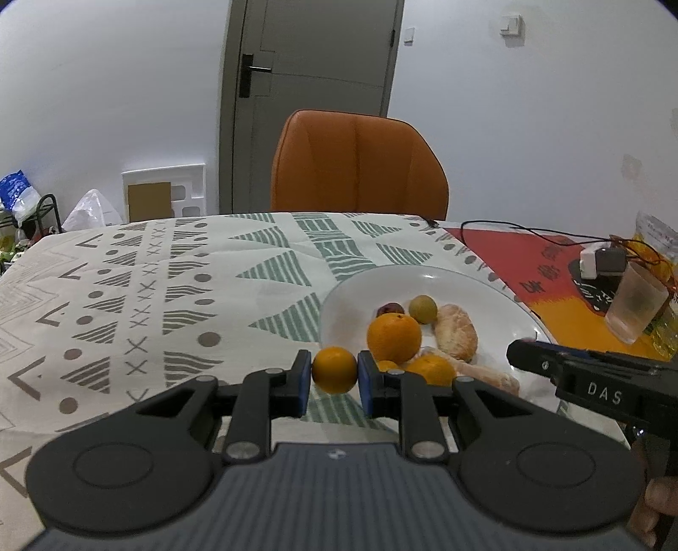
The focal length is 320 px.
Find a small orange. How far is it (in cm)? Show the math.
Position in the image: (335, 370)
Edges: (334, 346), (334, 393)
Span in pixels = 393 - 346 = 47 px
Real span ≈ 2.1 cm
Distance from the camera = focal length · real span / span in pixels = 320 · 2.1 / 47 = 14.3 cm
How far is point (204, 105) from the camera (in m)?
1.292
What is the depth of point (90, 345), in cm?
20.7
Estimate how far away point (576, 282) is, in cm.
45.5
